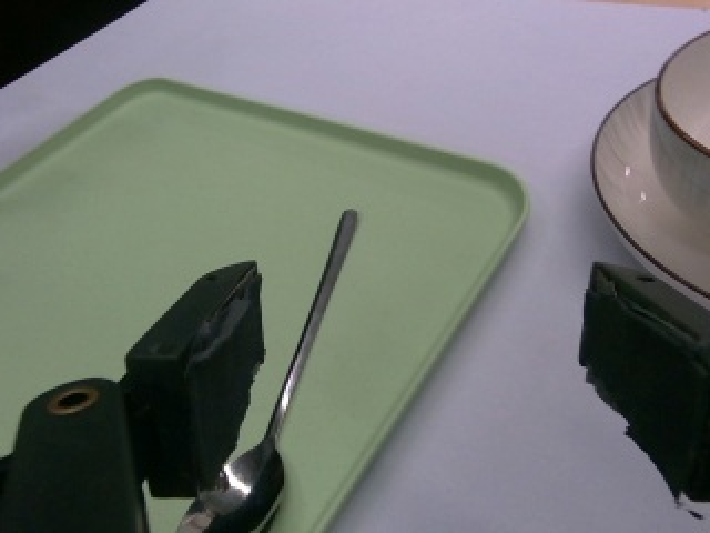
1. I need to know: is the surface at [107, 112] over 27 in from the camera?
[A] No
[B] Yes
[A]
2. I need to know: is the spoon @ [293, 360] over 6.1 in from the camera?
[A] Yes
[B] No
[A]
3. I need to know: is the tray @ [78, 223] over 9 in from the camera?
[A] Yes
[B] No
[A]
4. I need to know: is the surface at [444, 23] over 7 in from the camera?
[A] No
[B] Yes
[B]
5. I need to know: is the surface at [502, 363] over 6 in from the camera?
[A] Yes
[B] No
[A]
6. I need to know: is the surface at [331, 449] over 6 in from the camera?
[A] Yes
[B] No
[A]
